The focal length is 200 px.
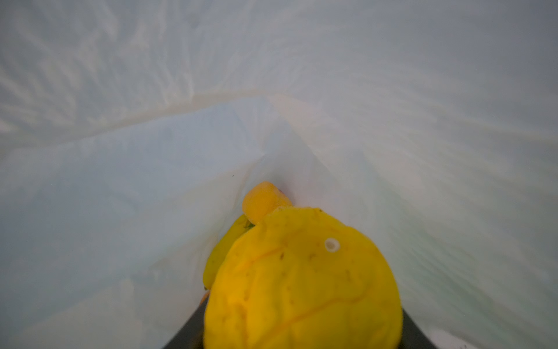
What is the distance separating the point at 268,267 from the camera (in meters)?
0.068

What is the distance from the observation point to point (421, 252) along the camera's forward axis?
20.3 centimetres

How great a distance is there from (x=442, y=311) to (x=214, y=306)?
21.1 cm

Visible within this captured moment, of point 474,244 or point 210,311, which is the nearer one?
point 210,311

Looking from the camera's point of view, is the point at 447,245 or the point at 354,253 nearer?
the point at 354,253

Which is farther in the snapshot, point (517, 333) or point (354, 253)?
point (517, 333)

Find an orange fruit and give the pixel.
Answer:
[262, 199]

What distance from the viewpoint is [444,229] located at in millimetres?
202

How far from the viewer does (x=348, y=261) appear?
2.76 inches

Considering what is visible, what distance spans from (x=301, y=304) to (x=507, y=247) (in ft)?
0.716

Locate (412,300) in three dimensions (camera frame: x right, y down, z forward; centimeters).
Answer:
(11.5, 12.1, 19.1)

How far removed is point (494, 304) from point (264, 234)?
216 mm

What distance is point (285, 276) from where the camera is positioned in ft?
0.216

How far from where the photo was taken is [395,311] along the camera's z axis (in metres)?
0.066

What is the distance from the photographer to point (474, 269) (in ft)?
0.582

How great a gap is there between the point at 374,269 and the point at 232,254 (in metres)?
0.053

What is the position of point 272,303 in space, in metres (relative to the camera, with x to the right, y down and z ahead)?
(-0.007, 0.040, 0.062)

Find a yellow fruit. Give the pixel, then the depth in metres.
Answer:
(301, 281), 0.065 metres

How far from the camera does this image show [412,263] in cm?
20.3
